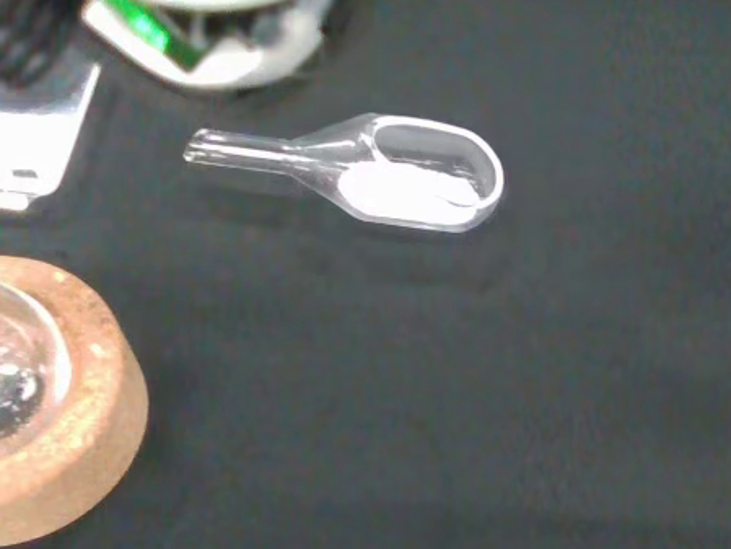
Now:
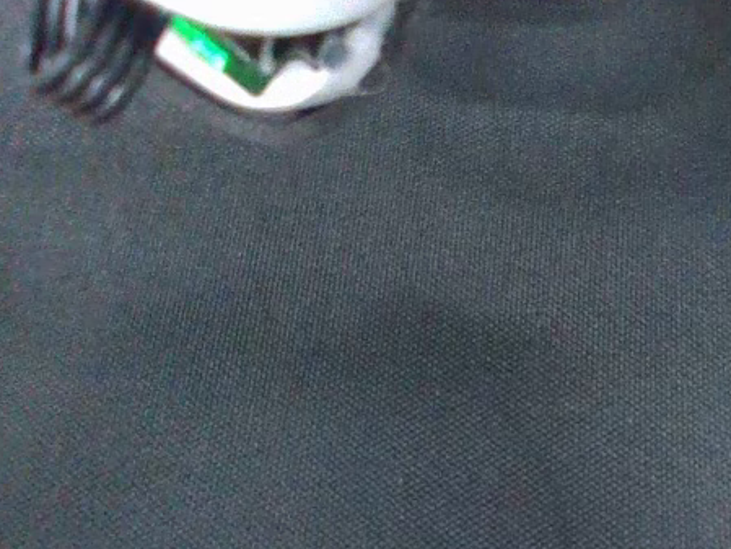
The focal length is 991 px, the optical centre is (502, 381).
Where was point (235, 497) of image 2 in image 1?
[306, 461]
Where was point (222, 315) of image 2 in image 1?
[295, 380]
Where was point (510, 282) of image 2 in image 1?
[427, 365]
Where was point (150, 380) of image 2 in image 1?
[264, 410]
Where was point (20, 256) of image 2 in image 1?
[197, 353]
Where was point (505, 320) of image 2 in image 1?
[425, 383]
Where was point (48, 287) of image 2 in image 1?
[212, 367]
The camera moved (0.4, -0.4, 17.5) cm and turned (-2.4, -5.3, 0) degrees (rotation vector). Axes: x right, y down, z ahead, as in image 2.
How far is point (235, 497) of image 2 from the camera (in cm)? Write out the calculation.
Same point in image 1: (306, 461)
Lens distortion: small
Without the rotation = (306, 461) rotated by (2.4, 5.3, 0) degrees = (400, 418)
Parallax in x = 400 - 235 = 165 px
Pixels from centre = 400 - 502 = -102 px
Depth = (focal length × move right - pixels from centre × move ahead) / parallax = (991 × 0.4 - (-102) × 17.5) / 165 = (396.4 - (-1785)) / 165 = 2181.4 / 165 = 13.2 cm
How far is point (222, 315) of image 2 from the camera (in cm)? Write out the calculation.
Same point in image 1: (295, 380)
Lens distortion: small
Without the rotation = (295, 380) rotated by (2.4, 5.3, 0) degrees = (389, 339)
Parallax in x = 389 - 222 = 167 px
Pixels from centre = 389 - 502 = -113 px
Depth = (focal length × move right - pixels from centre × move ahead) / parallax = (991 × 0.4 - (-113) × 17.5) / 167 = (396.4 - (-1977.5)) / 167 = 2373.9 / 167 = 14.2 cm
